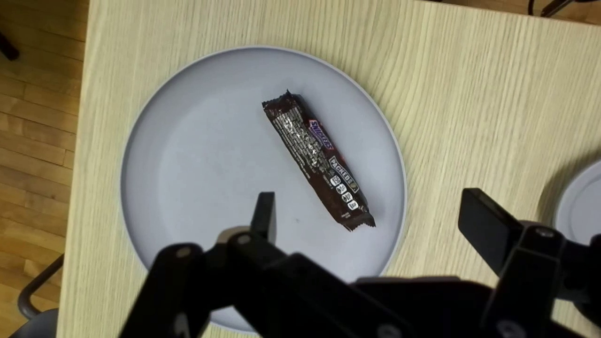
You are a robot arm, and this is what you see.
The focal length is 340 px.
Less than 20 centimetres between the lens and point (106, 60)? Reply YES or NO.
NO
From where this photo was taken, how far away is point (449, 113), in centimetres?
It's about 30.4 centimetres away.
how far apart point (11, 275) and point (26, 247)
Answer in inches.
roughly 5.2 inches
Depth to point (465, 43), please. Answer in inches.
It's roughly 11.7 inches from the lens.
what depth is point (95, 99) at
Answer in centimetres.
About 33.8 centimetres from the camera.
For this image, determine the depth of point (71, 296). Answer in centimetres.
Somewhere near 34.9 centimetres.
